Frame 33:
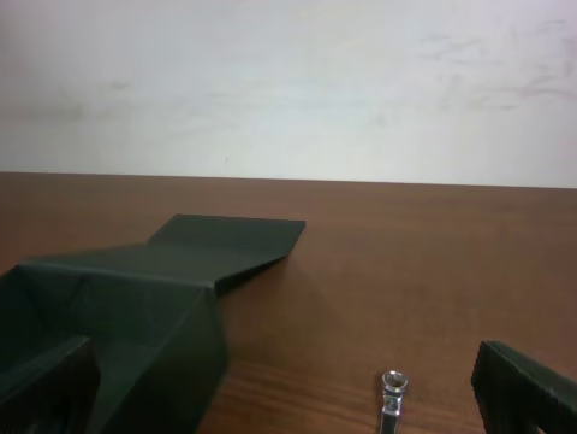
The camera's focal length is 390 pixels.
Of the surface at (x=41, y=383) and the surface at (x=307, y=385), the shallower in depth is the surface at (x=41, y=383).
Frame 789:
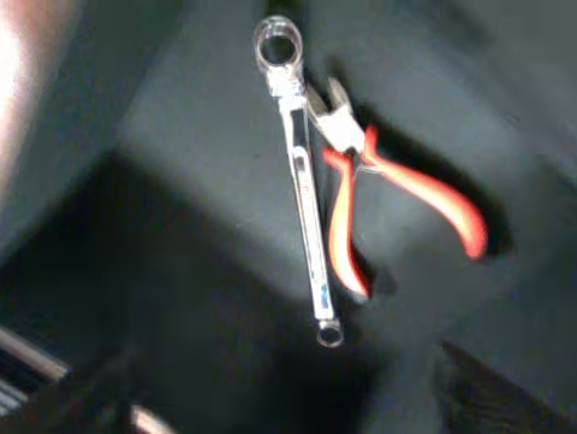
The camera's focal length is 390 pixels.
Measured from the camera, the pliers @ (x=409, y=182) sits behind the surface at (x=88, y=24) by 7.0 cm.
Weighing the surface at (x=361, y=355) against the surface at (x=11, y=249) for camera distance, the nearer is the surface at (x=11, y=249).
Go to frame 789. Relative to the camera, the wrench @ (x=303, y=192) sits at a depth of 18.4 cm.
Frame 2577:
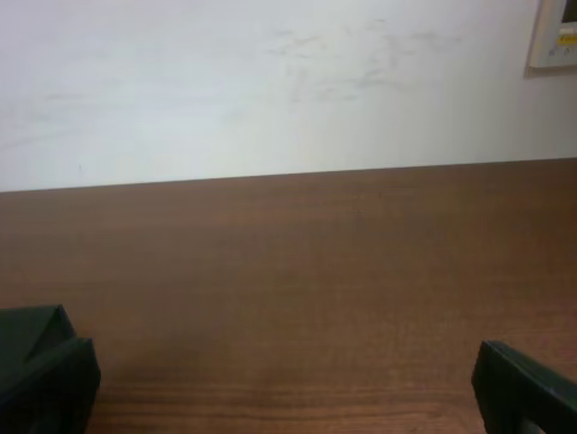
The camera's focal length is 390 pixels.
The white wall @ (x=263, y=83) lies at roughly 56.1 cm from the camera.
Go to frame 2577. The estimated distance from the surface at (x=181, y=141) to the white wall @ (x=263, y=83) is 15.7 cm.
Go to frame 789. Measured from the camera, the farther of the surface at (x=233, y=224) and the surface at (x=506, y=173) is the surface at (x=233, y=224).
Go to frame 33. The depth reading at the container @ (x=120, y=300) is 32.6 cm.
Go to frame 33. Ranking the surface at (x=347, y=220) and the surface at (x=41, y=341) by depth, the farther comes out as the surface at (x=347, y=220).
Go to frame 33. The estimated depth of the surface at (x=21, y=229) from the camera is 60.0 cm.
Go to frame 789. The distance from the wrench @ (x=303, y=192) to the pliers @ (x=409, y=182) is 4.8 cm.
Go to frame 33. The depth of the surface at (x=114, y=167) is 78.1 cm.
